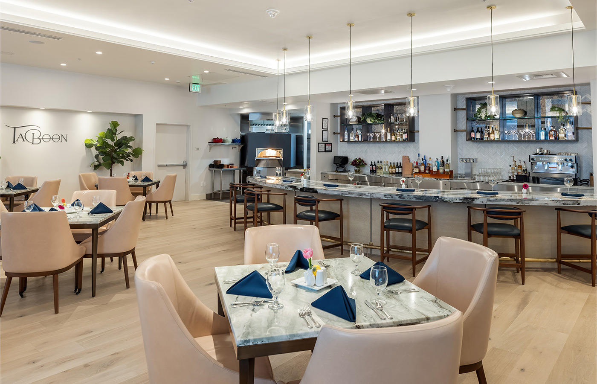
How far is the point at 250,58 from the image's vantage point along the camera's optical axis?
754 centimetres

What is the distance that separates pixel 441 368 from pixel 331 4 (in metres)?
4.54

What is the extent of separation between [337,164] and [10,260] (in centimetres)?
703

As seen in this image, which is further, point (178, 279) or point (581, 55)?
point (581, 55)

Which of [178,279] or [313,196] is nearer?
[178,279]

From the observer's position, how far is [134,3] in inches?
191

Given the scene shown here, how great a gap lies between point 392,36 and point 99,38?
14.7ft

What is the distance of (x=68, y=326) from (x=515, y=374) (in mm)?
3288

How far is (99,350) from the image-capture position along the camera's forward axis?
2.66m

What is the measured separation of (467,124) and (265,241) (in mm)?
6222

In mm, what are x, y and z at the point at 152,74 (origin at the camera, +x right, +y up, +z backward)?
(-3162, 2560, -8148)

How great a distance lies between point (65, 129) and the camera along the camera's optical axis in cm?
855

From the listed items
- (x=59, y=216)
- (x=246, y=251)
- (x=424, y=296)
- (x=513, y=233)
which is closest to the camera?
(x=424, y=296)

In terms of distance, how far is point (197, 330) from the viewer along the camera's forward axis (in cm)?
199

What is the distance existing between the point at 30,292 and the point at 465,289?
13.1 ft

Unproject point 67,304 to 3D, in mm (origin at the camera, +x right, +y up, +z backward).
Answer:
(-2140, -1035, -3471)

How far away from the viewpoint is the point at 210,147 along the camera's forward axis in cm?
1076

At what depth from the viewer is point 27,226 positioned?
3.04 meters

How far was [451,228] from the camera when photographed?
4.72 m

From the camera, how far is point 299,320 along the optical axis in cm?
152

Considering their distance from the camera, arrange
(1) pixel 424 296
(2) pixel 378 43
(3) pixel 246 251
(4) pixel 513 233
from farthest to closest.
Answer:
(2) pixel 378 43
(4) pixel 513 233
(3) pixel 246 251
(1) pixel 424 296

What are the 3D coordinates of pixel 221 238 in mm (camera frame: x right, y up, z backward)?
(-1239, -756, -6074)

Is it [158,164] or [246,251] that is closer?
[246,251]
